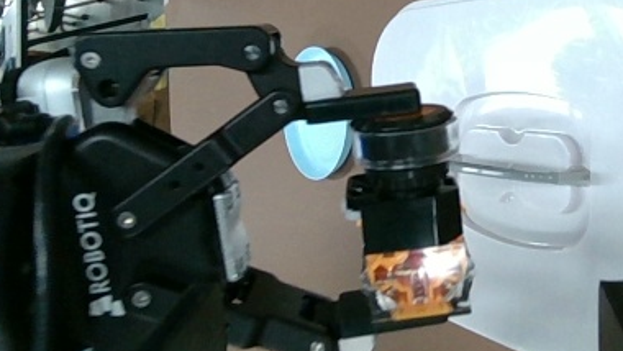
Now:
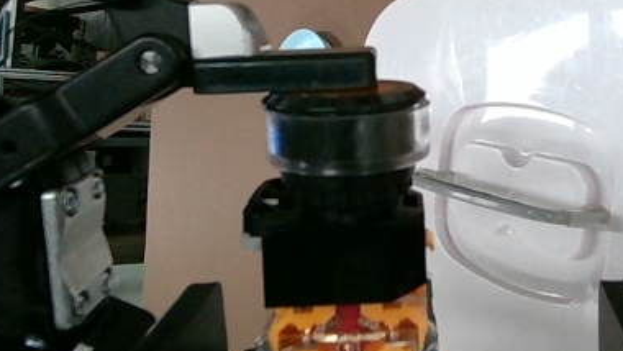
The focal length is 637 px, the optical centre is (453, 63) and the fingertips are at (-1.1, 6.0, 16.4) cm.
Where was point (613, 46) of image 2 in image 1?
[580, 37]
